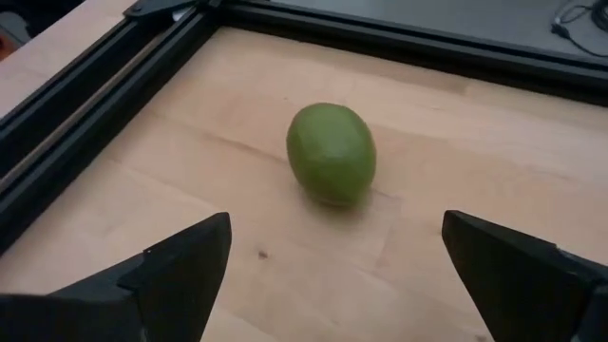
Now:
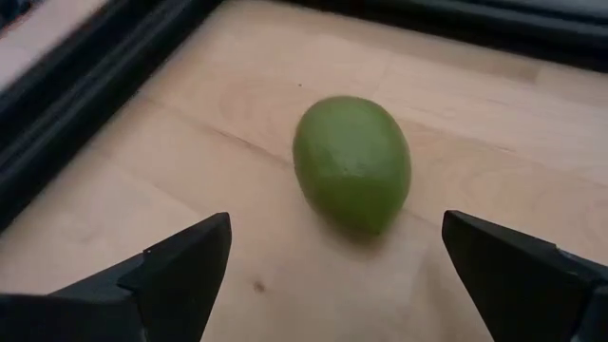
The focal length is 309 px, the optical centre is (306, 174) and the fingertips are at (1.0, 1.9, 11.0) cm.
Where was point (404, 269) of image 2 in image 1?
[377, 233]
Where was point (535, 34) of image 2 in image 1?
[462, 59]
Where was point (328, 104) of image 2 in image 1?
[313, 108]
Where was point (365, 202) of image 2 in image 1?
[344, 177]
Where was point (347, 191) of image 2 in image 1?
[330, 169]
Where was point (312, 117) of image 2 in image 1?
[301, 117]
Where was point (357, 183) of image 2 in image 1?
[337, 163]
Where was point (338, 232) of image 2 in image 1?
[323, 205]
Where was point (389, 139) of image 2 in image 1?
[359, 131]
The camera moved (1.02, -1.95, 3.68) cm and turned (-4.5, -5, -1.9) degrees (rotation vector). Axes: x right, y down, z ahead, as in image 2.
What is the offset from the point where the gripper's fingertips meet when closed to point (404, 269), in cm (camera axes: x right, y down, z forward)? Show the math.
Same point in image 1: (377, 233)
Lens distortion: small
With the camera's turn undone = (377, 233) rotated by (4.5, 5, 1.9) degrees = (403, 212)
Parallax in y = 212 - 269 = -57 px
Pixels from centre = 212 - 174 = 38 px
Depth = (focal length · move down - pixels from centre · move ahead) / parallax = (309 · (-1.95) - 38 · 3.68) / (-57) = (-602.55 - 139.84) / (-57) = -742.39 / (-57) = 13.0 cm
Right of the camera = (x - centre x) · depth / focal length = (404 - 306) · 13.0 / 309 = 4.1 cm
Down from the camera = (y - centre y) · depth / focal length = (269 - 174) · 13.0 / 309 = 4.0 cm
From the fingertips = (right, down, depth) - fingertips = (4.1, 4.0, 13.0) - (1.0, 1.9, 11.0) = (3.1, 2.1, 2.0) cm
Between the fingers? no
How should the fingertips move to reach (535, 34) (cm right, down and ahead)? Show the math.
Same point in image 1: (462, 59)
Lens distortion: small
With the camera's turn undone = (462, 59) rotated by (4.5, 5, 1.9) degrees = (508, 30)
Parallax in x = 508 - 535 = -27 px
Pixels from centre = 508 - 306 = 202 px
Depth = (focal length · move right - pixels from centre · move ahead) / parallax = (309 · 1.02 - 202 · 3.68) / (-27) = (315.18 - 743.36) / (-27) = -428.18 / (-27) = 15.9 cm
Right of the camera ≈ 11.9 cm
Down from the camera ≈ -7.3 cm
From the fingertips = (right, down, depth) - fingertips = (11.9, -7.3, 15.9) - (1.0, 1.9, 11.0) = (10.9, -9.2, 4.9) cm
Between the fingers? no
